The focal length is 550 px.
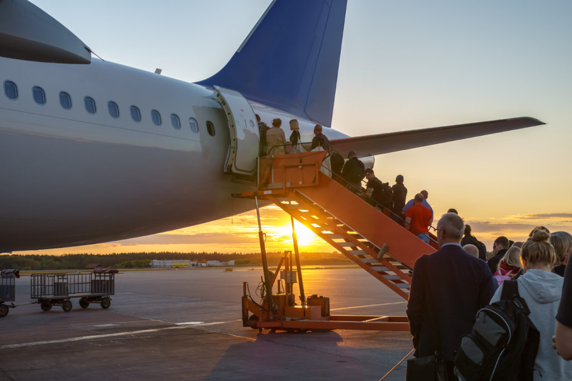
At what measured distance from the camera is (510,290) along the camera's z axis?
371 cm

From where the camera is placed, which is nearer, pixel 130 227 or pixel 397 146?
pixel 130 227

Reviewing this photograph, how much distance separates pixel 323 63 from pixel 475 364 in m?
16.9

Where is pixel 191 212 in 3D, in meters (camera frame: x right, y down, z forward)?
(-2.29, 0.52, 13.34)

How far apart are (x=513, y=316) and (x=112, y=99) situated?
8971 mm

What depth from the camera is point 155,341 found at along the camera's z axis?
1156 cm

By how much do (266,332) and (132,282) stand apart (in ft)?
75.2

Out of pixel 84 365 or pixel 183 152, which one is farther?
pixel 183 152

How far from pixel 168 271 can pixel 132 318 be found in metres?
41.9

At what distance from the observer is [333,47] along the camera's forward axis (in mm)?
19656

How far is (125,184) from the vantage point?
1072 centimetres

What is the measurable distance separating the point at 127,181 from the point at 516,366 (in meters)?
8.63

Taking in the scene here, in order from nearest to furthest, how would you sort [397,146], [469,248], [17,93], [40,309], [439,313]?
[439,313], [469,248], [17,93], [397,146], [40,309]

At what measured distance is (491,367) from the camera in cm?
339

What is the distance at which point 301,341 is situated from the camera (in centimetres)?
1146

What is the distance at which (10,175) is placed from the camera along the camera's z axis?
8836mm

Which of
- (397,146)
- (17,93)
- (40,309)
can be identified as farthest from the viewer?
(40,309)

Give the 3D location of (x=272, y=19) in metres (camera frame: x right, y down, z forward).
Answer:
(-0.41, -5.39, 17.36)

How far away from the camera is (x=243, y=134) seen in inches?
525

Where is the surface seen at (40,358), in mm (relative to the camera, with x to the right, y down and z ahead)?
(-4316, 2961, 9688)

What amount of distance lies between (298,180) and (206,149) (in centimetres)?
229

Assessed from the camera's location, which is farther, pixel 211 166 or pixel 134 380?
pixel 211 166

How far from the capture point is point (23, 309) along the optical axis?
19250 millimetres
